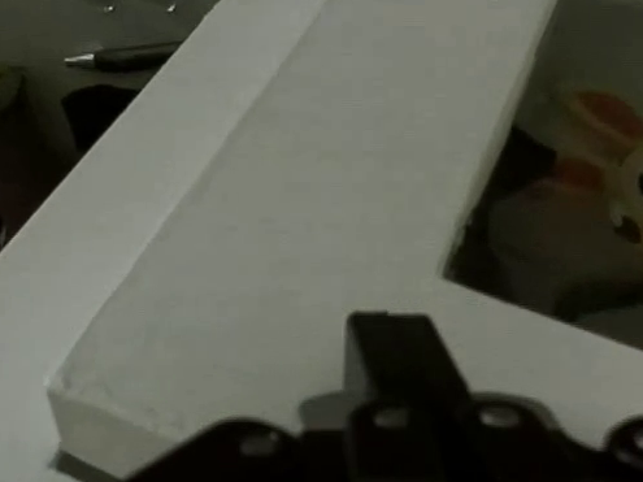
Prompt: Figure out whether point (18, 3) or the point at (320, 192) is nearer the camera.
Response: It's the point at (320, 192).

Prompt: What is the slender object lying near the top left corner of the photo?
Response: A dark pen with a silver tip

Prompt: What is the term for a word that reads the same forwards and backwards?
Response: A palindrome

Prompt: As seen in the photo, which lies farther from the camera: point (40, 112) or point (161, 17)?
Response: Point (40, 112) sits farther back.

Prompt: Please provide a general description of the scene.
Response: The photo shows a dimly lit close view of a pale, box-like object with a dark opening or window on the right, in which red, white and yellowish shapes can be seen. A dark pen lies on a grey surface at the upper left, and dark gripper parts extend into view from the bottom.

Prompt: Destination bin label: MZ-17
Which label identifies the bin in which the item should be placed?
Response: The item should be placed in the bin labelled MZ-17.

Prompt: point (90, 452) vs point (37, 133), which is further away
Response: Point (37, 133), I'd say.

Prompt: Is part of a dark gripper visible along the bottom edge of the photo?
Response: Yes, part of a dark gripper is visible there.

Prompt: What distance separates point (248, 238) from the camera?
Response: Approximately 189 mm.

